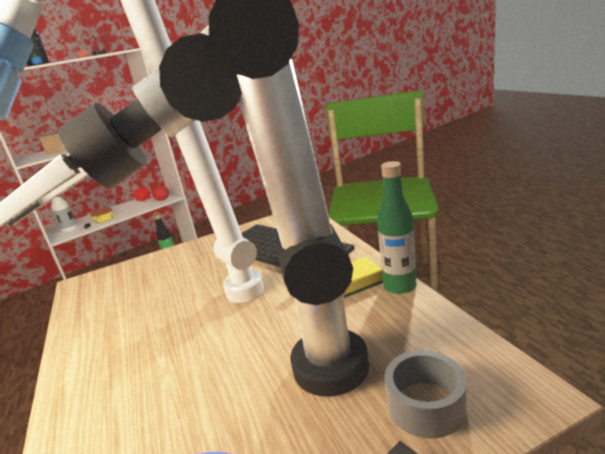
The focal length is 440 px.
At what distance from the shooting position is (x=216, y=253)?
0.82m

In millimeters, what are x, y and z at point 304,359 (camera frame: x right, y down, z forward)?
(3, 186, 610)

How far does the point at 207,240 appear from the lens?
1.11 metres

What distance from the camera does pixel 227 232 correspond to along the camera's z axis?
775 mm

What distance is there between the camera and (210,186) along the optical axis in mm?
732

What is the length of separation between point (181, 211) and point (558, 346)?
1.60 metres

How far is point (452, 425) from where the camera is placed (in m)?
0.50

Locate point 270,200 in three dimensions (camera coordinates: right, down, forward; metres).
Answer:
(-0.037, -0.031, 0.505)

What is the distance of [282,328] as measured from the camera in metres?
0.74

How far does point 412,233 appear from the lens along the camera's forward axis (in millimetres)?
739

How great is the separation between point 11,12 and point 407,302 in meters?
0.69

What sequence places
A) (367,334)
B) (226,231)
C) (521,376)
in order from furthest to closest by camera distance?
(226,231)
(367,334)
(521,376)

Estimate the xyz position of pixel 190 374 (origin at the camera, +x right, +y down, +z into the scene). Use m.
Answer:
(-0.173, 0.227, 0.672)

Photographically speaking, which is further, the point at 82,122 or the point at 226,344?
the point at 226,344

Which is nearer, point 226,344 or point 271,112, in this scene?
point 271,112

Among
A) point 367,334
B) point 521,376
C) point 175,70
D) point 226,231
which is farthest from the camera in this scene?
point 226,231

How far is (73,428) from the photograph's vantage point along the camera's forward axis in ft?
2.00

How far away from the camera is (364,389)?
590 millimetres

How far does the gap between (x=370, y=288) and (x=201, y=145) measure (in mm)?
391

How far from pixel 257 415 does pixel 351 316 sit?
9.30 inches

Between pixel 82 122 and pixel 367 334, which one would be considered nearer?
pixel 82 122

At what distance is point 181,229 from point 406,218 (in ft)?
5.03

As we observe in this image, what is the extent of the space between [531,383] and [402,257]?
268mm
